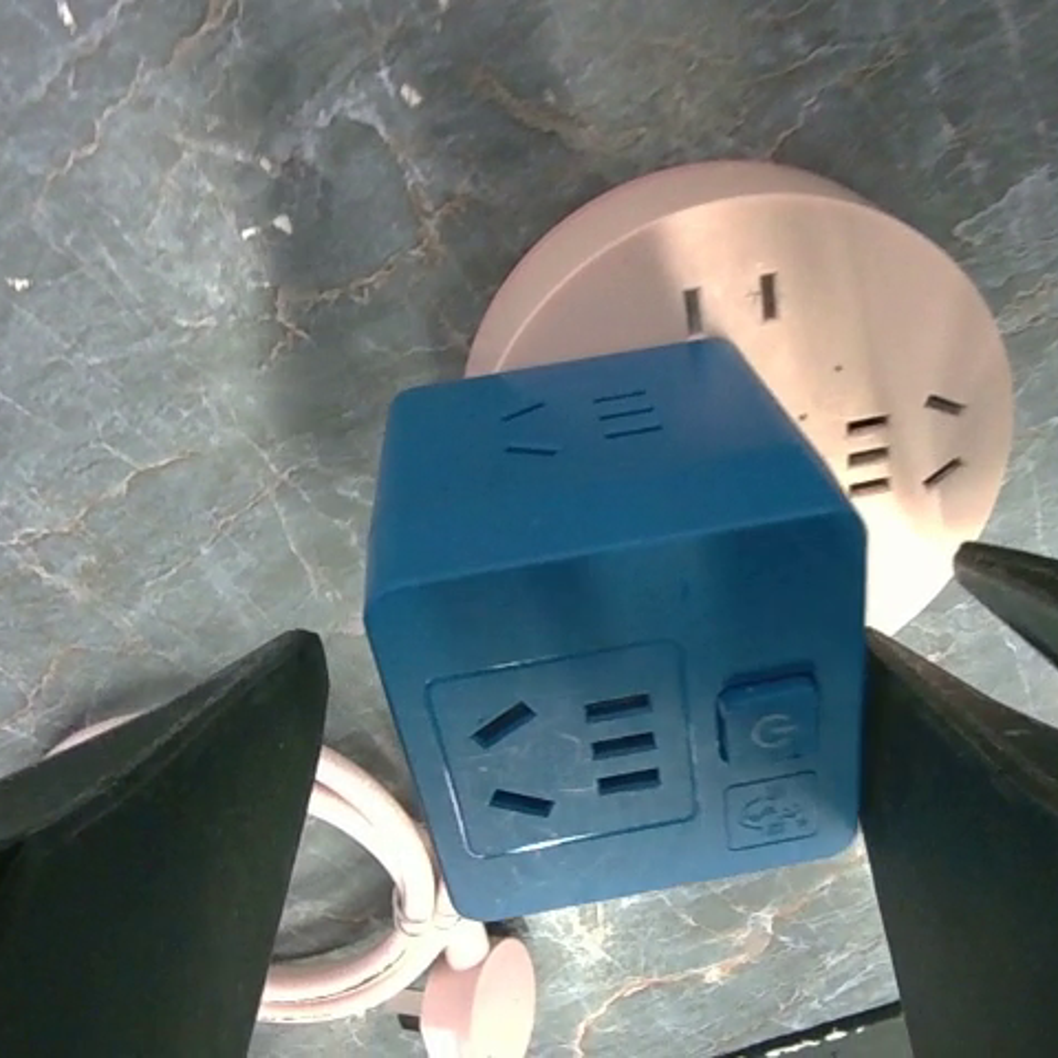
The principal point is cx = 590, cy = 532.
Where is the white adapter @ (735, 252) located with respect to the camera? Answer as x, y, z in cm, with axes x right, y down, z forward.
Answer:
(2.3, -4.4, 15.0)
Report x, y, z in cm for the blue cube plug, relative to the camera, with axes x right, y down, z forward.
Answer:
(0.3, 0.1, 10.6)
